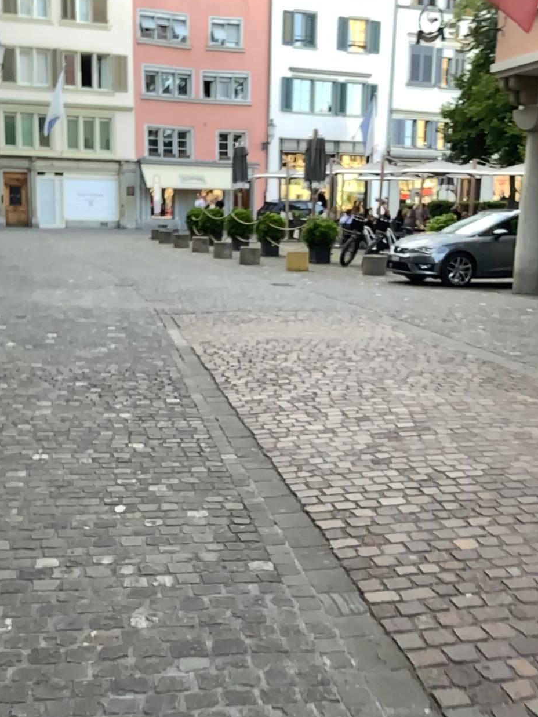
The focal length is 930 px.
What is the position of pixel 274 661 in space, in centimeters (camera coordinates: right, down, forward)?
(2, 89, 268)

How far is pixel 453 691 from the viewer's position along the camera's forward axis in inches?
100

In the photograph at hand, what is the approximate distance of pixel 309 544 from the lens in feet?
12.1

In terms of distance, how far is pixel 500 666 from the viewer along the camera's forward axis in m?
2.68

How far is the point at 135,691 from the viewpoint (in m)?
2.45

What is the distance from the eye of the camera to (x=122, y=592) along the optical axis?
10.3 ft

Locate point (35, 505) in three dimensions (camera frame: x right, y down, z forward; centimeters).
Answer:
(-100, 63, 395)

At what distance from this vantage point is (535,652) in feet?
9.04

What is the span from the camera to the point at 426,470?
465cm

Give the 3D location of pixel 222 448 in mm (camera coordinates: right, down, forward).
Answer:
(-250, 485, 4957)

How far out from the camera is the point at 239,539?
3.71 metres

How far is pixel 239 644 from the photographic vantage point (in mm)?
2784
